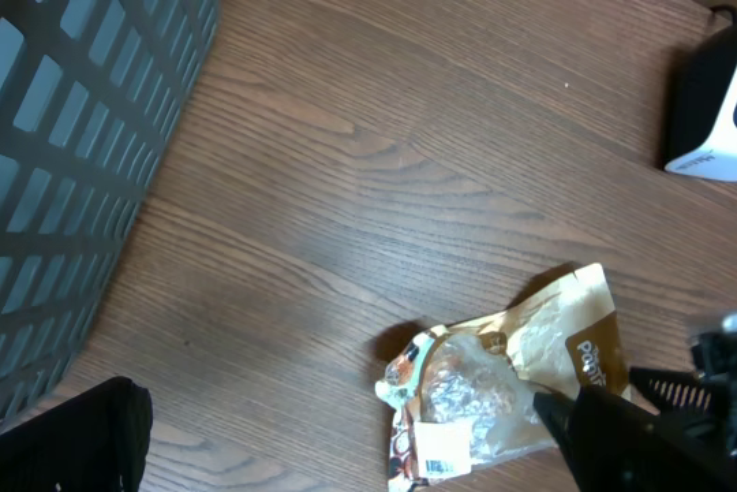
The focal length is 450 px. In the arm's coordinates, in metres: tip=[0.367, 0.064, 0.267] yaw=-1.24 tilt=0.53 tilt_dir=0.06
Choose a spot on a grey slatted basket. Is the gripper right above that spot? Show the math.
Grey slatted basket: at (56, 81)
Where the gripper would land: (305, 305)
Gap right in the picture ≈ -0.100 m
Gap up in the picture ≈ 0.098 m
Picture right, in the arm's axes = (cos(yaw), sin(yaw)) = (cos(-1.24), sin(-1.24)) = (0.325, -0.946)
Picture up, in the arm's axes = (-sin(yaw), cos(yaw)) = (0.946, 0.325)
Move = gap right × picture right + gap up × picture up = -0.100 × (0.325, -0.946) + 0.098 × (0.946, 0.325) = (0.060, 0.126) m
New position = tip + move = (0.367, 0.064) + (0.060, 0.126) = (0.427, 0.190) m
Distance to move = √(0.060² + 0.126²) = 0.140 m
Lined up (within 0.02 m)? 0.140 ≥ 0.02, so no
